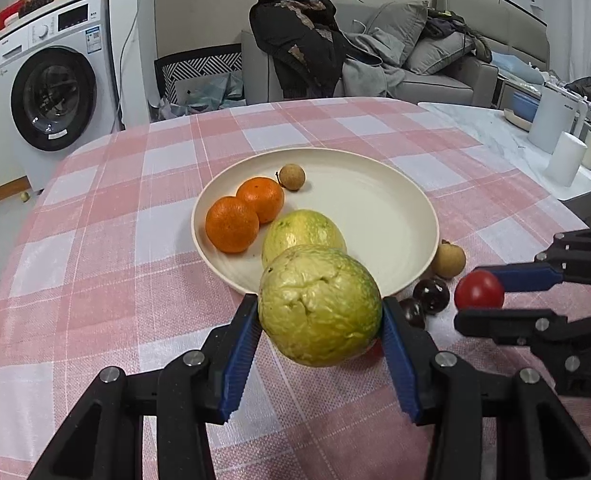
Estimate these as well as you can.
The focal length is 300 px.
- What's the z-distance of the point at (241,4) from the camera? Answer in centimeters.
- It's about 138.3 cm away.
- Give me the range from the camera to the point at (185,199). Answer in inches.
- Looks like 12.4 in.
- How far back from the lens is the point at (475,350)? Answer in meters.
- It's roughly 0.181 m from the lens.
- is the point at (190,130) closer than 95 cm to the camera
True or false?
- True.
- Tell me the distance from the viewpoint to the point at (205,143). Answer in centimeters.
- Approximately 42.1 cm.
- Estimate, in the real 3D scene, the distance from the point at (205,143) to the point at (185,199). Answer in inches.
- Approximately 5.9 in.
